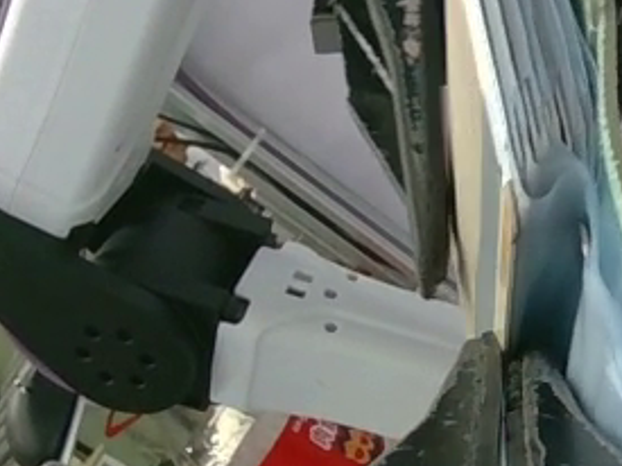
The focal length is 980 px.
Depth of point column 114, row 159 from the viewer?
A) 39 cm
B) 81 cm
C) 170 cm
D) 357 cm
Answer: A) 39 cm
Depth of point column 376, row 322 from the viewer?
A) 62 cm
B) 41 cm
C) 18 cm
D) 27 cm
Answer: B) 41 cm
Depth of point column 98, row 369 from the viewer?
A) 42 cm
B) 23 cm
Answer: A) 42 cm
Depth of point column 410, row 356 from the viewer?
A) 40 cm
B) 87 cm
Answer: A) 40 cm
